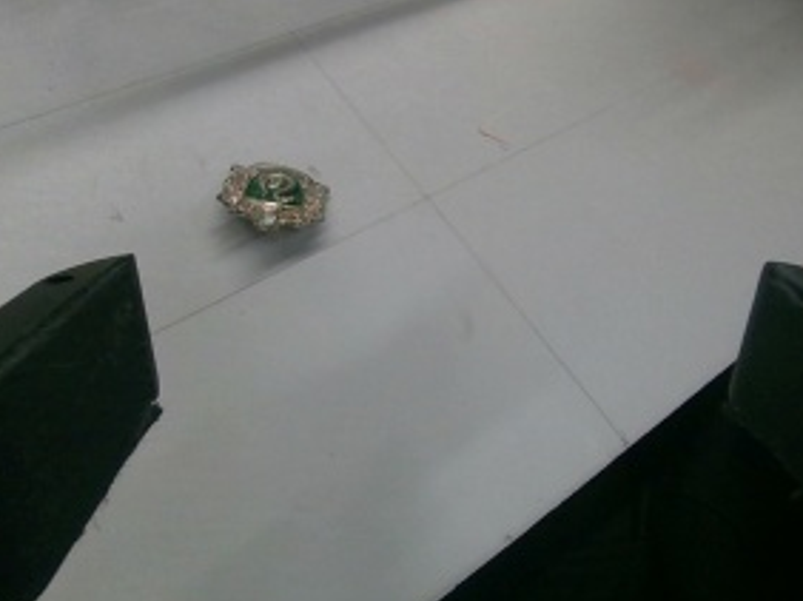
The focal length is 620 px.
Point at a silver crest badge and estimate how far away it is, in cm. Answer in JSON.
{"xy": [274, 195], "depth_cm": 19.7}
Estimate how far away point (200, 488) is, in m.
0.165
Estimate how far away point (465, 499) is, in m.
0.177
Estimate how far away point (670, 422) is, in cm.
20.0
